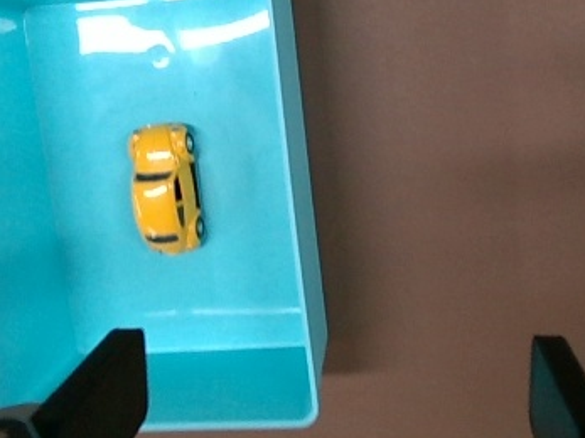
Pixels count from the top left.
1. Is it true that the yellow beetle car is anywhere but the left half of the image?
no
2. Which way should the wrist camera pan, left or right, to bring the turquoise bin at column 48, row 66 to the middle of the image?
left
